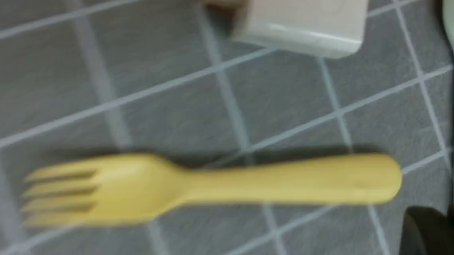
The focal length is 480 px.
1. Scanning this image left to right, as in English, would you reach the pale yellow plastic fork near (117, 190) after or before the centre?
before
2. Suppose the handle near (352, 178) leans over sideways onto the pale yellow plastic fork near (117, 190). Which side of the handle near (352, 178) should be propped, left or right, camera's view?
left
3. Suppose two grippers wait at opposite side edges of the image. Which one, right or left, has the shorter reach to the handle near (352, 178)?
right
